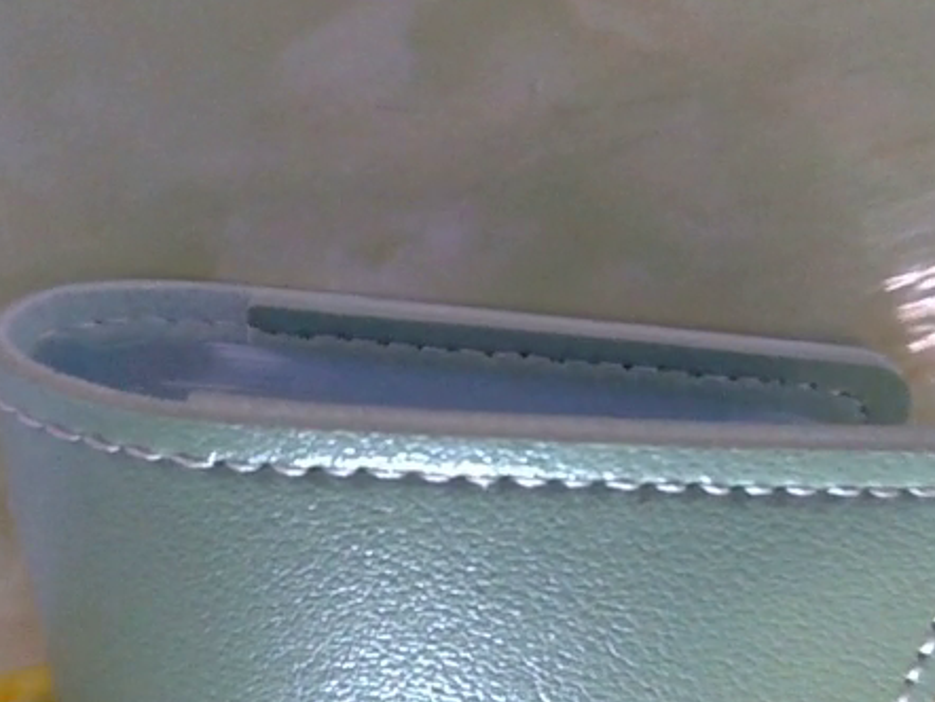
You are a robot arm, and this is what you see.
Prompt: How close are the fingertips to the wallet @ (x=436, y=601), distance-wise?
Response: 0.043m

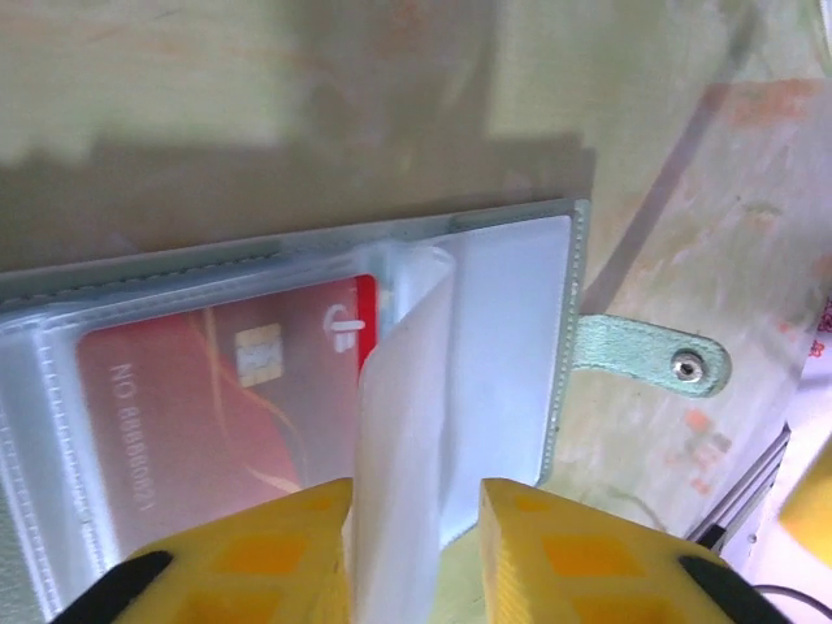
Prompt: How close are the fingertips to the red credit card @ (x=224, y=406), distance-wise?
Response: 0.037m

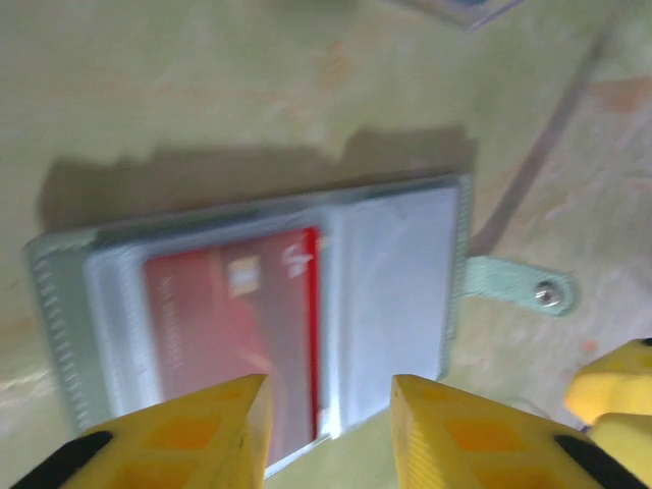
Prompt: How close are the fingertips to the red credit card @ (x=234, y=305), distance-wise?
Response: 0.036m

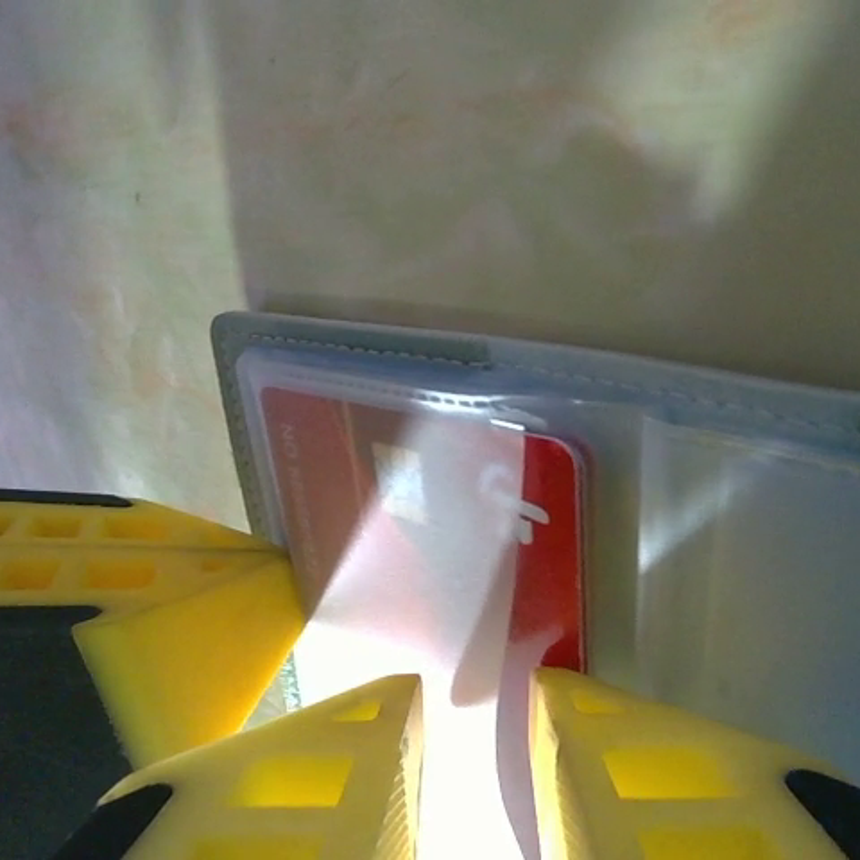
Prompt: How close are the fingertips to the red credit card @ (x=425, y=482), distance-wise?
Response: 0.030m

